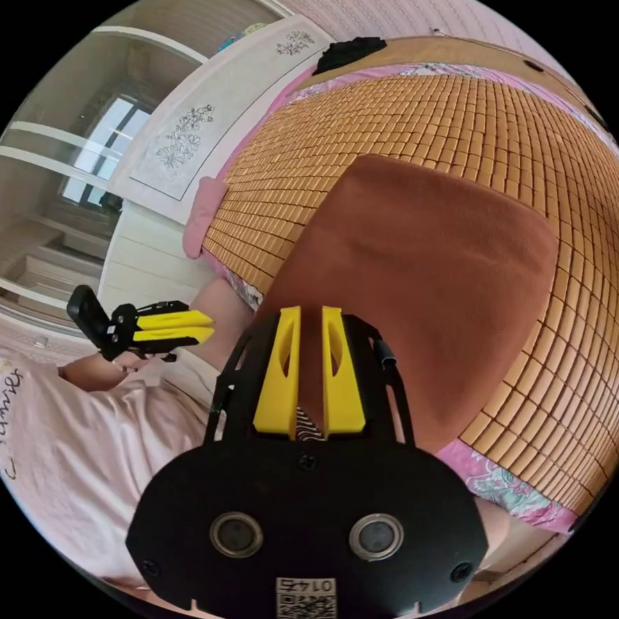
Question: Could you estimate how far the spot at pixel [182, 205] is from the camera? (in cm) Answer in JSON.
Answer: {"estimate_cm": 81.0}

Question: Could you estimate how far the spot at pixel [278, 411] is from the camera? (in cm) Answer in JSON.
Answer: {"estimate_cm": 6.3}

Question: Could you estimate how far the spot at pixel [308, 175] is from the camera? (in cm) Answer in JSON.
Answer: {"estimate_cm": 37.5}

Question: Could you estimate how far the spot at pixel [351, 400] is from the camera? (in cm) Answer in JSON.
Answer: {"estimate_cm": 6.7}

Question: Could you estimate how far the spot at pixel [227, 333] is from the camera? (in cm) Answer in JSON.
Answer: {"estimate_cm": 41.7}

